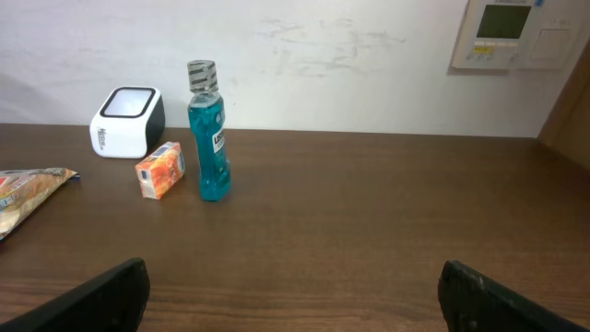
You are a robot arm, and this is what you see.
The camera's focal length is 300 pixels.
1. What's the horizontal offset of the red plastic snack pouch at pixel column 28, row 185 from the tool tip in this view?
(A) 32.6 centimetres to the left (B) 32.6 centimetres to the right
A
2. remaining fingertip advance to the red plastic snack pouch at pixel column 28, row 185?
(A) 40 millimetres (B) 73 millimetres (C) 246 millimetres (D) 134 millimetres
C
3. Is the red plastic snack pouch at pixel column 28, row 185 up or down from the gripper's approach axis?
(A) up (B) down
B
